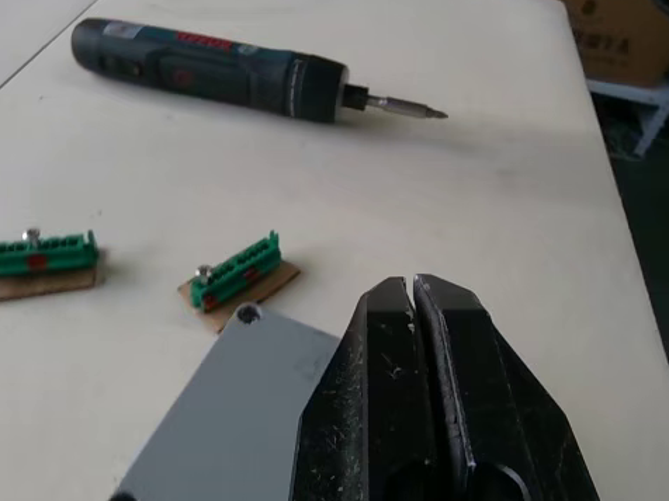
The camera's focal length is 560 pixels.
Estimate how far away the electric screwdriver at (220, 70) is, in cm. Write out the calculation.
Physical size ~ 23.5 cm
Edges: (72, 42), (442, 112)
Apparent size = sqrt((442 - 72)**2 + (112 - 42)**2) = 377 px
Depth = focal length * physical size / apparent size = 560 * 23.5 / 377 = 34.9 cm
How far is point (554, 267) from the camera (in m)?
0.302
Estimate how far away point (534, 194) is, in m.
0.343
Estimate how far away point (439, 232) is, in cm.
30.6
